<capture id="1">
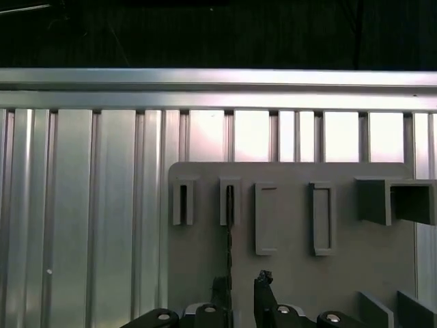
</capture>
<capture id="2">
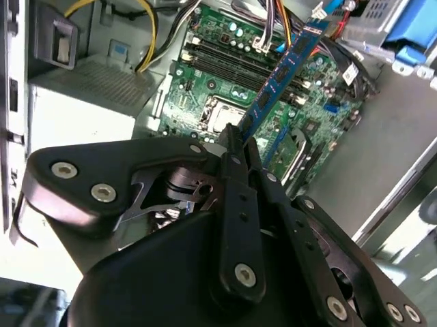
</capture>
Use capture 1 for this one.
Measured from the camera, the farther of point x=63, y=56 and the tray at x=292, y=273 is point x=63, y=56.
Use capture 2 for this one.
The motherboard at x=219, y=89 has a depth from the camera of 34.6 cm.
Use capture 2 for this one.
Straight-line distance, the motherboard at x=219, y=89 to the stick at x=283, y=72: 20.3 cm.
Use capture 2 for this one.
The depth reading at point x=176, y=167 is 10.9 cm.
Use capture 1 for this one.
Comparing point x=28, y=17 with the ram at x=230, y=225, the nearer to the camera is the ram at x=230, y=225.
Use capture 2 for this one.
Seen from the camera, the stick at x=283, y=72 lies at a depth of 15.1 cm.
